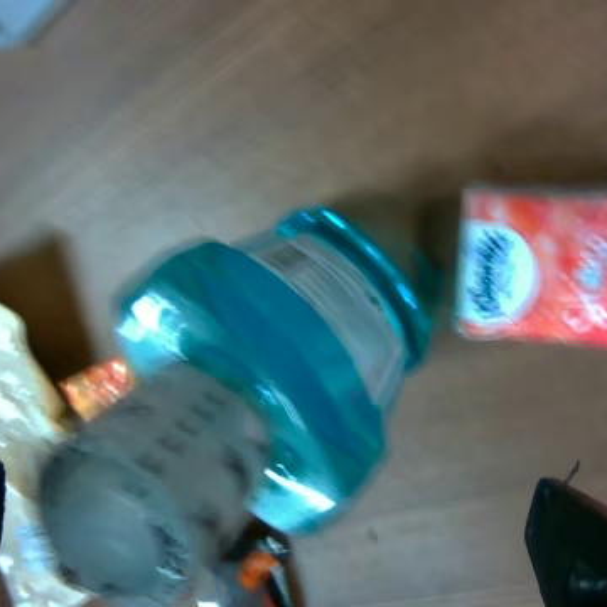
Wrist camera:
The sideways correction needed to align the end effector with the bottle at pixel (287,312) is 5 millimetres right.
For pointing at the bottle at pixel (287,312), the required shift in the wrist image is up.
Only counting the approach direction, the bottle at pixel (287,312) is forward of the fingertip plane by 43 millimetres.
